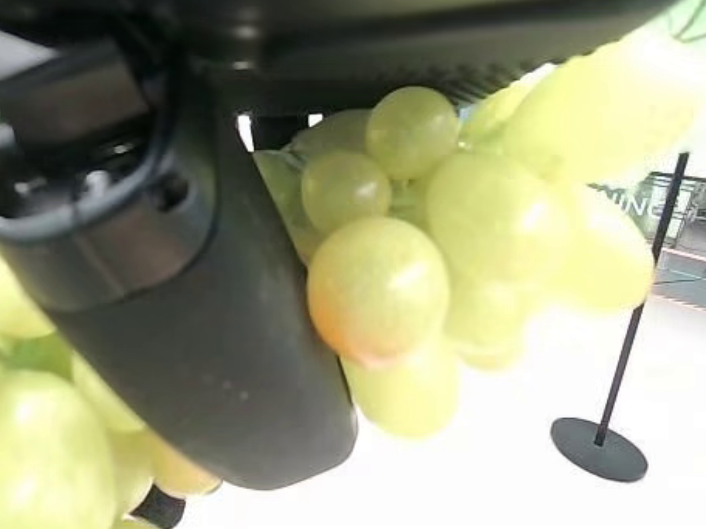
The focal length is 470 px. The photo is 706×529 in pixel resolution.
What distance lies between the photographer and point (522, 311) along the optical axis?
0.281 feet

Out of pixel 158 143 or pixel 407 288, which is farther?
pixel 407 288

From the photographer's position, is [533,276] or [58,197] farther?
[533,276]

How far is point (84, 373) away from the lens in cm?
7.8

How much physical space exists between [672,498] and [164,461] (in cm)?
152.6

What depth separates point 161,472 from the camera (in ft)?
0.307

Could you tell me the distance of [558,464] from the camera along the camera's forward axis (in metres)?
1.320

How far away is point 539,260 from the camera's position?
0.258 ft

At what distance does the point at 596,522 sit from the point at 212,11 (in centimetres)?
139.3

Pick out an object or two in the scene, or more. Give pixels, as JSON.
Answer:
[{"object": "grapes", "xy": [383, 282]}]

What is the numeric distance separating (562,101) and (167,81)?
0.211 ft

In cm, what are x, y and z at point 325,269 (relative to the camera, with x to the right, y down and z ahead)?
(-0.4, 0.1, 7.4)

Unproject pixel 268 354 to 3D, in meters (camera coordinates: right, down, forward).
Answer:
(-0.013, 0.014, 0.070)

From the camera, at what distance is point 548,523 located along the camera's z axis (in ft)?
3.721

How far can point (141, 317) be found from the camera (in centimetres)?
5.8

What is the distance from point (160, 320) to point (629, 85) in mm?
79

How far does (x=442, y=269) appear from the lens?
7.7cm
